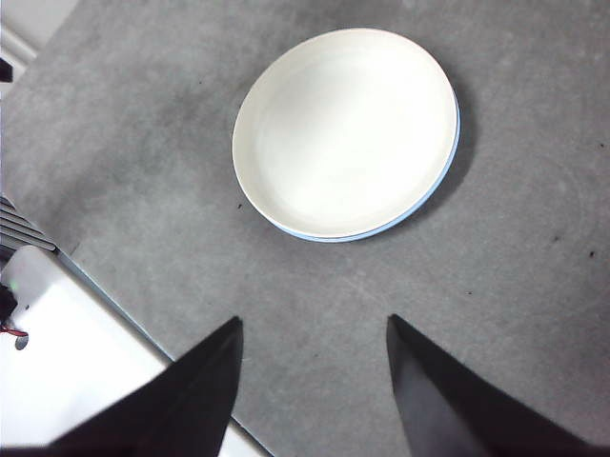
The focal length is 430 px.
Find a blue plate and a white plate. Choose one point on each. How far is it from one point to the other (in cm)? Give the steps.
Blue plate: pixel (448, 162), depth: about 34.2 cm
White plate: pixel (345, 129), depth: about 40.9 cm
Difference across the image: about 8.7 cm
Depth difference = 40.9 - 34.2 = 6.7 cm
Distance = sqrt(difference across the image^2 + depth difference^2) = sqrt(8.7^2 + 6.7^2) = 11.0 cm
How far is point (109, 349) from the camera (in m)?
0.422
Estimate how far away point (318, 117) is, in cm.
42.4
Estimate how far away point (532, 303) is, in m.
0.306
